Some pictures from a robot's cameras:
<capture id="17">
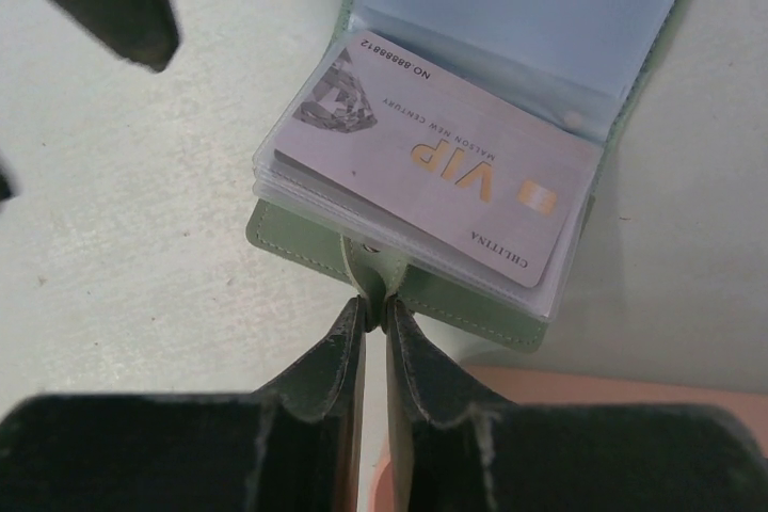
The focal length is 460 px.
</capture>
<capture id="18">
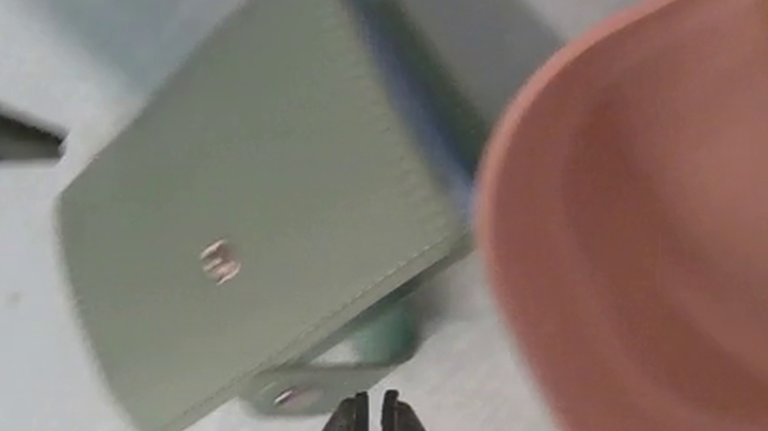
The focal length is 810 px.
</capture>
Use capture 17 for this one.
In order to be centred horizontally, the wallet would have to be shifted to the left.
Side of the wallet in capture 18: left.
